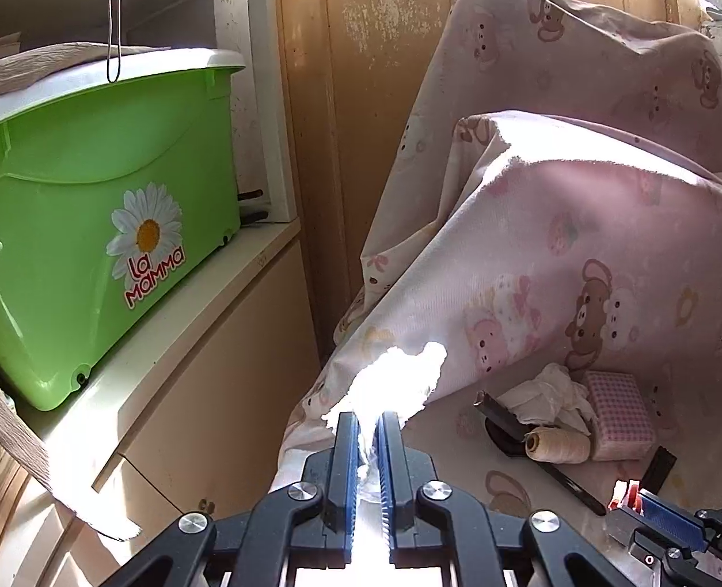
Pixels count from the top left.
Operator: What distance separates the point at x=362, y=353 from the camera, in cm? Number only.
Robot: 23.3
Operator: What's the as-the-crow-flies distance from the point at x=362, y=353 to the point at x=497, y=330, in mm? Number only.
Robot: 94
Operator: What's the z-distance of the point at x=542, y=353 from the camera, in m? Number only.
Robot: 0.251
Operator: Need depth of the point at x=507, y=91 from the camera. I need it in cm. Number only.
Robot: 33.0
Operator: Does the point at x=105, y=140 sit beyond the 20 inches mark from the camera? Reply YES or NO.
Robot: NO
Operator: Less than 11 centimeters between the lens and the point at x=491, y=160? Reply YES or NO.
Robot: NO
